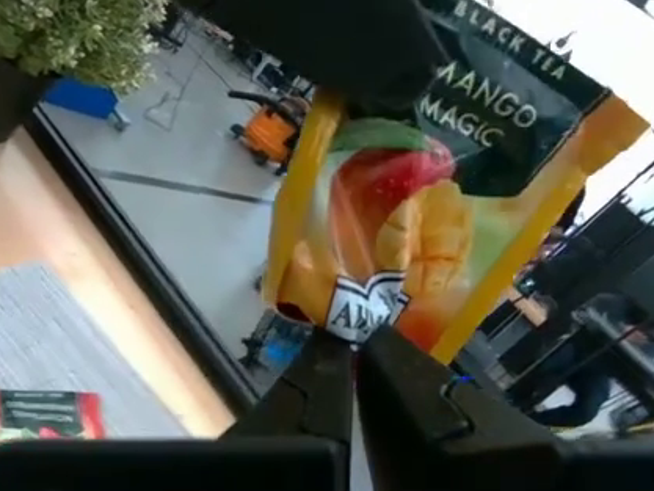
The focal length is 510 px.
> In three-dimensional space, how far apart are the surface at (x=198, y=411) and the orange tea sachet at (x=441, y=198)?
Straight line: 292 mm.
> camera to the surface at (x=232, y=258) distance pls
2477 mm, roughly.
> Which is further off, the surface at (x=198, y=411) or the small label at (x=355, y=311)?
The surface at (x=198, y=411), I'd say.
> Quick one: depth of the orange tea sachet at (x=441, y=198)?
Depth: 102 mm.
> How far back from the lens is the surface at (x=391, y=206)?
The surface at (x=391, y=206) sits about 100 mm away.
